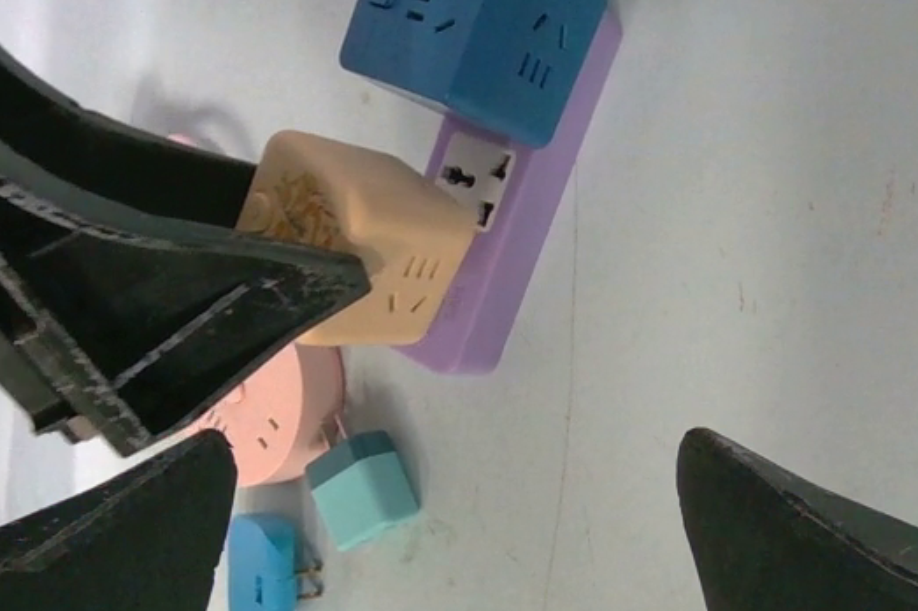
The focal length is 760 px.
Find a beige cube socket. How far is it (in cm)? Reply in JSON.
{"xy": [337, 197], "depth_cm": 23.0}
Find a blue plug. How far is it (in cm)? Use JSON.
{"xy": [478, 13], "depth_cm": 22.9}
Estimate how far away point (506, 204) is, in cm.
30.5
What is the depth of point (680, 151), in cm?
28.7
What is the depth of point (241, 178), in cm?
26.4
